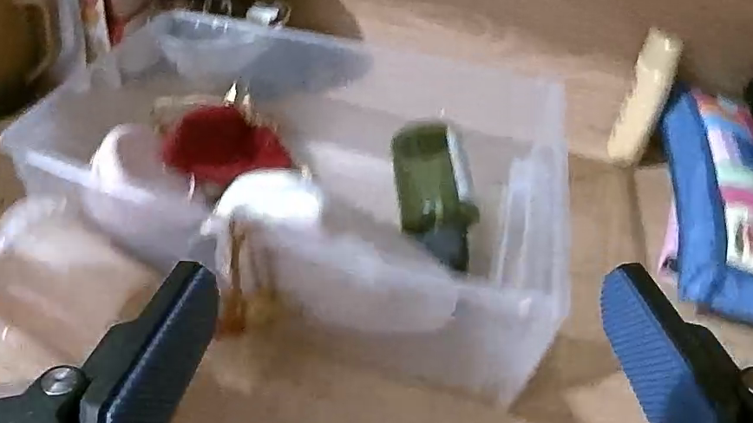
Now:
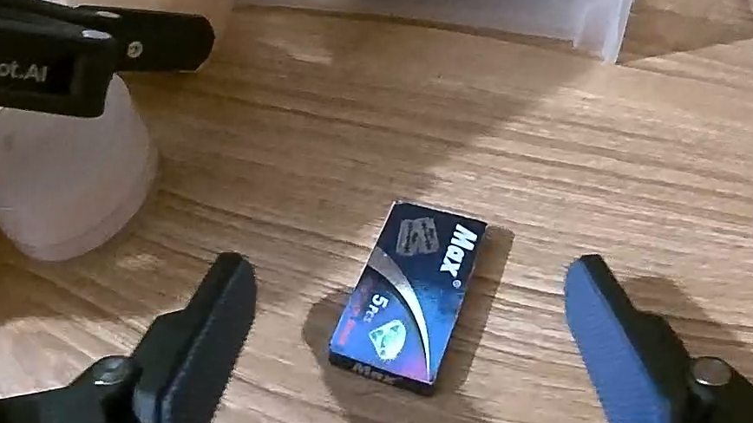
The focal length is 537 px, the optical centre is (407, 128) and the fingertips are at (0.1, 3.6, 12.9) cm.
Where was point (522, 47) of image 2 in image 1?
[425, 392]
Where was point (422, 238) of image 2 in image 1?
out of view
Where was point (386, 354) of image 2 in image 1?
out of view
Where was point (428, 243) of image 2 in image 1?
out of view
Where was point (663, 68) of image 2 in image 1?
[552, 414]
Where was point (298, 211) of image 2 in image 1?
out of view
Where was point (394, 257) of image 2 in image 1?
out of view
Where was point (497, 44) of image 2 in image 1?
[403, 388]
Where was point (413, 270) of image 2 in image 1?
out of view
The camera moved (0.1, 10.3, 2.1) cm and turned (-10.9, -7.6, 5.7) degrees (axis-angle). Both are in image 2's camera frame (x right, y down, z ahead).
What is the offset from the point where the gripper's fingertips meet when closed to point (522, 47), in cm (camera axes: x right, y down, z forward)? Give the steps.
Same point in image 1: (425, 392)
Lens distortion: too large to triangulate
Estimated depth ≈ 21.0 cm
Right of the camera = (x - centre x) × depth / focal length = (522 - 407) × 21.0 / 537 = 4.5 cm
Down from the camera = (y - centre y) × depth / focal length = (47 - 128) × 21.0 / 537 = -3.2 cm
Offset = (right, down, depth) - fingertips = (4.5, -3.2, 21.0) - (0.1, 3.6, 12.9) = (4.4, -6.8, 8.1) cm
Would closing now pinch that exact spot? no
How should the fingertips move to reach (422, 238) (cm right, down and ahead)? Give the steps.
Same point in image 1: out of view, so can't triangulate
Estimated depth ≈ 14.0 cm
Right of the camera = (x - centre x) × depth / focal length = (422 - 407) × 14.0 / 537 = 0.4 cm
Down from the camera = (y - centre y) × depth / focal length = (238 - 128) × 14.0 / 537 = 2.9 cm
Offset = (right, down, depth) - fingertips = (0.4, 2.9, 14.0) - (0.1, 3.6, 12.9) = (0.3, -0.7, 1.1) cm
Would closing now pinch that exact spot? maybe
